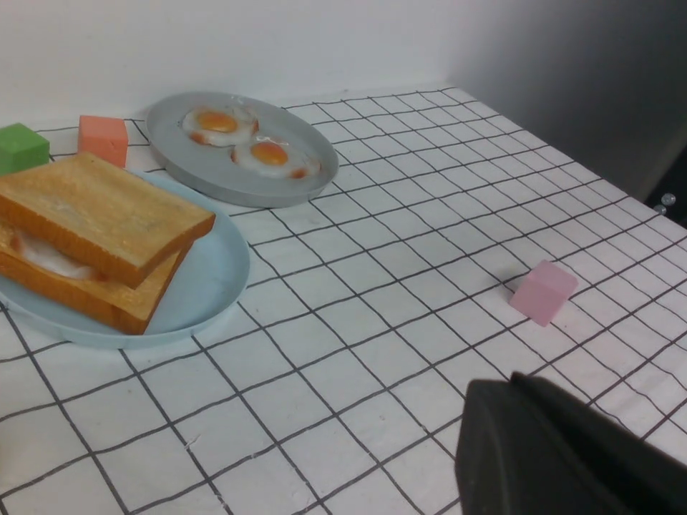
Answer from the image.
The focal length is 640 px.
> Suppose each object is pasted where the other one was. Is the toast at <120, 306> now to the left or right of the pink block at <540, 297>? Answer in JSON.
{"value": "right"}
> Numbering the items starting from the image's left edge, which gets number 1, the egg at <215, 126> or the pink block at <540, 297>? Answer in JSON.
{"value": "the egg"}
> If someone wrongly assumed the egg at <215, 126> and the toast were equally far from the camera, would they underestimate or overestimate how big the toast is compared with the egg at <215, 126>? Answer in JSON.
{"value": "overestimate"}
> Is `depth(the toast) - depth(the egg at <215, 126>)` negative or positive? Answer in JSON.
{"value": "negative"}
